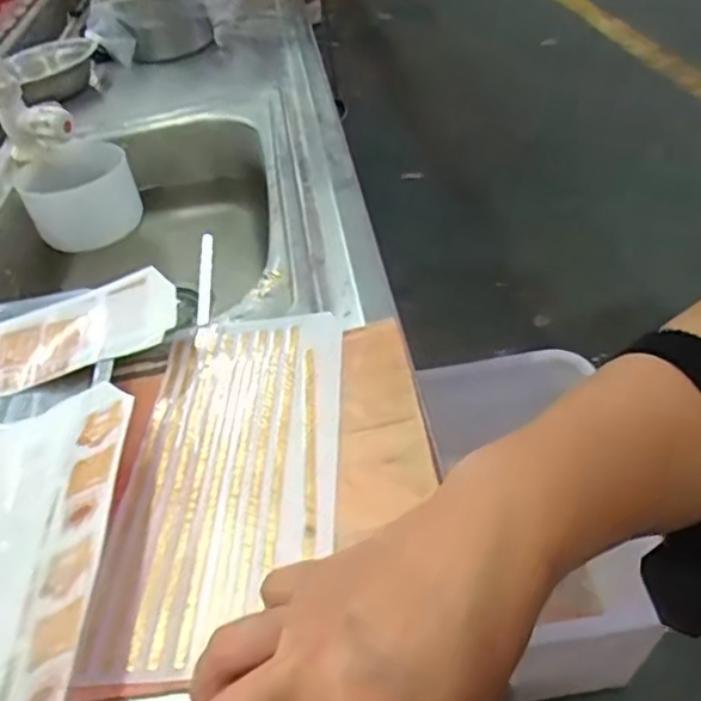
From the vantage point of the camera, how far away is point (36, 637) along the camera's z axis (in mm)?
318

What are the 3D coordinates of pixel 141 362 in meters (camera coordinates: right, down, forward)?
(-0.149, 0.008, 0.489)

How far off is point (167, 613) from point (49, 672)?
0.06m

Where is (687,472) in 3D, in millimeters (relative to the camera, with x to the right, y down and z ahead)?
(131, 47, 264)

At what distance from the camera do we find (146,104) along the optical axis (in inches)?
37.26

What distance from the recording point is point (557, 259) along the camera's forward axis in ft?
6.35

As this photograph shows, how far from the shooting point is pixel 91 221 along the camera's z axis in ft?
2.48

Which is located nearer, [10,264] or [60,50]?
[10,264]

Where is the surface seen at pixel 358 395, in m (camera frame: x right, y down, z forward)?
(0.005, 0.029, 0.431)

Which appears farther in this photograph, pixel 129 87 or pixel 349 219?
pixel 129 87

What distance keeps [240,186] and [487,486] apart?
657 mm

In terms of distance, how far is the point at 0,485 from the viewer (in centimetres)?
41.4

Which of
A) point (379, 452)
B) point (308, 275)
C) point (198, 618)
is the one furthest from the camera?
point (308, 275)

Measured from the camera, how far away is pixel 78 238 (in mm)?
763

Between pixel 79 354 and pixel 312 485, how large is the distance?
0.21m

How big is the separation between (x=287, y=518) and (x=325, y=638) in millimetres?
139

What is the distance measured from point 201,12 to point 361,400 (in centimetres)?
77.4

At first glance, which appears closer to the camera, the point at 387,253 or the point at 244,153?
the point at 244,153

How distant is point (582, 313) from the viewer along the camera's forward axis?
1581 millimetres

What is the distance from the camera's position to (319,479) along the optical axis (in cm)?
38.4

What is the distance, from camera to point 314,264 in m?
0.55

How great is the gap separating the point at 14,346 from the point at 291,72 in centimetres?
54.5

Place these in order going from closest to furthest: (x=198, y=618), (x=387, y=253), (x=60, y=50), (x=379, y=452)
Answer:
(x=198, y=618) < (x=379, y=452) < (x=60, y=50) < (x=387, y=253)
